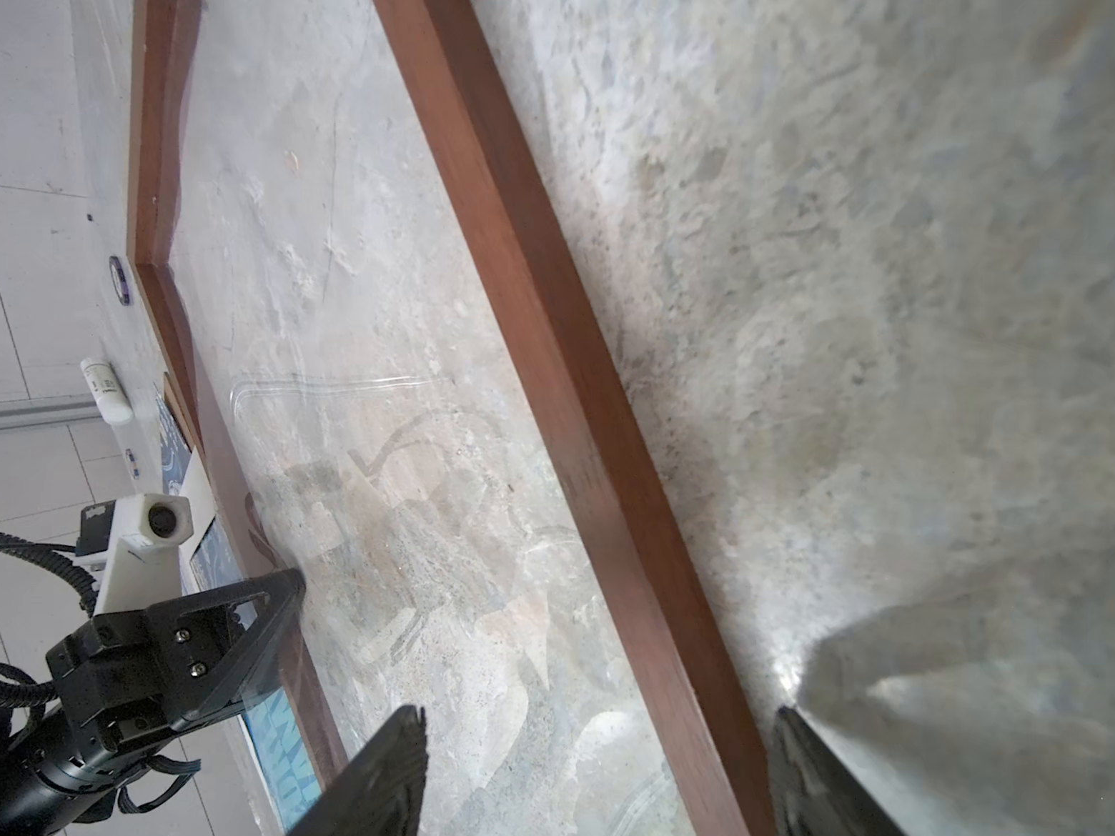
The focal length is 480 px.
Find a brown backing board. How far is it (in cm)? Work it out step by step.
Position in the image: (604, 466)
Edges: (543, 439), (629, 406)
Apparent span = √((629 - 543)² + (439 - 406)²) = 92 px
True span ≈ 2.1 cm
Distance = focal length · true span / apparent span = 480 · 2.1 / 92 = 11.0 cm
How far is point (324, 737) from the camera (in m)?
0.327
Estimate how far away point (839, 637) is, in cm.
9.2
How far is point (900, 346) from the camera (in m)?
0.075
